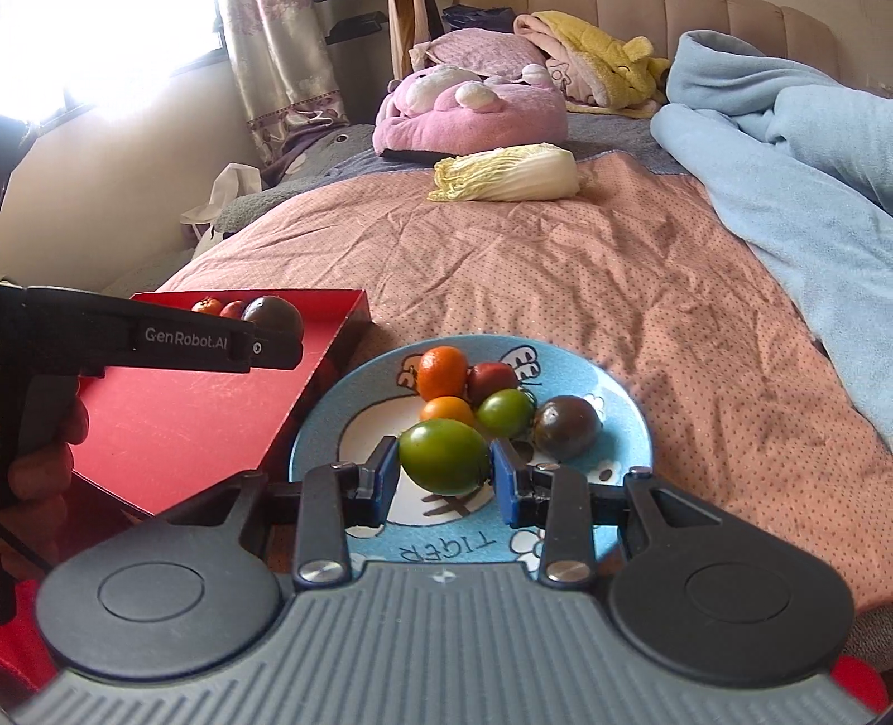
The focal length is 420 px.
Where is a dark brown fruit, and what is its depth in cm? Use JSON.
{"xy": [565, 421], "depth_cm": 22.1}
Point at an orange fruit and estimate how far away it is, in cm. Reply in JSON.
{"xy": [441, 373], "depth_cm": 26.4}
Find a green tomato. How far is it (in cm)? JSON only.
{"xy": [445, 454], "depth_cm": 12.9}
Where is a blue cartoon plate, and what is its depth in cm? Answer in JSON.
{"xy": [377, 401], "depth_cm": 28.4}
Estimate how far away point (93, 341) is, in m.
0.084
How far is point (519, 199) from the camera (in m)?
0.515
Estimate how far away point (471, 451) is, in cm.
13.2
